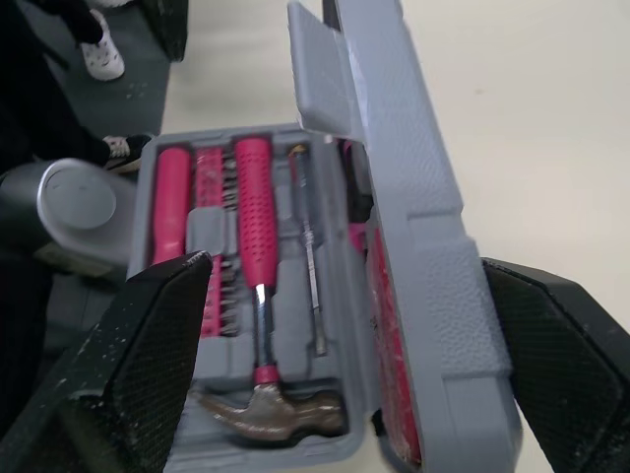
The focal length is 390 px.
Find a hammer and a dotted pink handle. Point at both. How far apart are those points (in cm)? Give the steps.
Hammer: at (274, 418), depth ≈ 18.9 cm
Dotted pink handle: at (252, 152), depth ≈ 25.2 cm
Gap in the image plane ≈ 14.6 cm
Depth gap = 25.2 - 18.9 = 6.3 cm
Distance = √(gap in the image plane² + depth gap²) = √(14.6² + 6.3²) = 15.9 cm
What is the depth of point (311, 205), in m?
0.24
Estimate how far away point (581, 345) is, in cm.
6.0
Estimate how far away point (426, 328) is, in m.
0.07
